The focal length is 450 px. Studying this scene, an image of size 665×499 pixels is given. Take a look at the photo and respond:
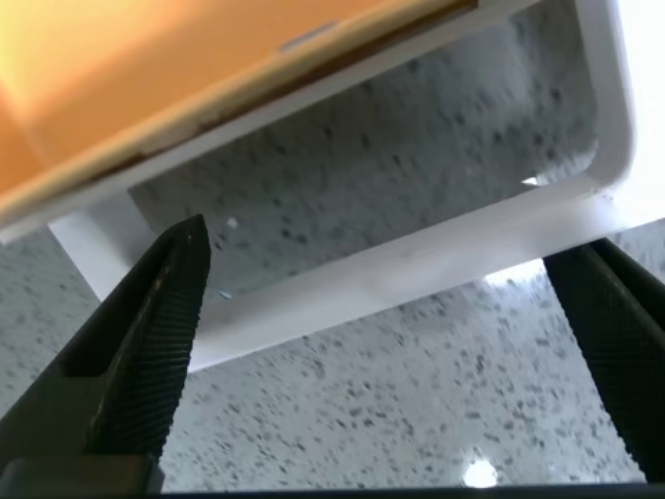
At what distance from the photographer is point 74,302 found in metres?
0.165

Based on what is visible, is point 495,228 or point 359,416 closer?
point 495,228

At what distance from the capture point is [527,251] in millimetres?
104

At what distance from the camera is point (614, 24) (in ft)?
0.274

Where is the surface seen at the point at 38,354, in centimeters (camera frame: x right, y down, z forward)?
(-11.5, 4.1, 17.6)

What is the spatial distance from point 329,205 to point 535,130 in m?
0.064

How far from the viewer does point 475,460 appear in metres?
0.173

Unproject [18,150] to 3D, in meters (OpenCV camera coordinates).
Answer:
(-0.094, -0.030, 0.134)

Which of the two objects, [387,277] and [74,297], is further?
[74,297]

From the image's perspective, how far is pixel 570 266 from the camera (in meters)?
0.104

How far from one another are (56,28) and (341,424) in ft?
0.532

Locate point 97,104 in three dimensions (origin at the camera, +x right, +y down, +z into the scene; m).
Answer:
(-0.070, -0.043, 0.133)

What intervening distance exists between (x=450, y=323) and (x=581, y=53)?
0.290ft

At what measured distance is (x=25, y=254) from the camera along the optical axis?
159 millimetres

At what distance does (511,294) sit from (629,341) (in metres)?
0.063

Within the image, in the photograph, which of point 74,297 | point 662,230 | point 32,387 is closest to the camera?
point 32,387

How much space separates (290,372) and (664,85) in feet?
0.452

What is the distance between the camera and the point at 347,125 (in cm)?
13.1

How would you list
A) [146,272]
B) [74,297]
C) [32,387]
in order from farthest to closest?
[74,297], [146,272], [32,387]

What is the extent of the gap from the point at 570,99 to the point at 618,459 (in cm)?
13.6

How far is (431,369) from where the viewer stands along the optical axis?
159 millimetres

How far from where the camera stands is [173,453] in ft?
0.617
